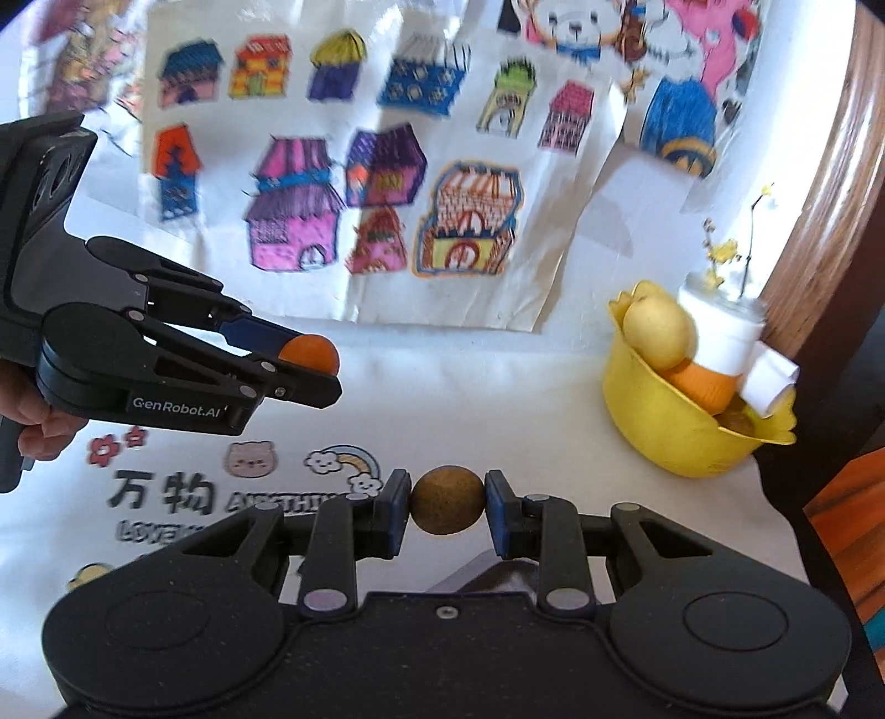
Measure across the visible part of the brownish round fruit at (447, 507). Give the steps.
Physical span ≈ 2.4 cm
Opposite edges: (444, 466), (450, 534)
Span in the image = √((450 − 444)² + (534 − 466)²) = 68 px
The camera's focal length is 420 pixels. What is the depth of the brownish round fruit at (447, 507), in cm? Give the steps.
Depth = focal length × physical span ÷ span in the image = 420 × 2.4 ÷ 68 = 14.8 cm
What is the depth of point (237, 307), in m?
0.207
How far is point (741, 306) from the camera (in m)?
0.262
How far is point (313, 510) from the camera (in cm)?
24.9
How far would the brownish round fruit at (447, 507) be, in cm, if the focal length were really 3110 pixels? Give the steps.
Depth = focal length × physical span ÷ span in the image = 3110 × 2.4 ÷ 68 = 109.8 cm
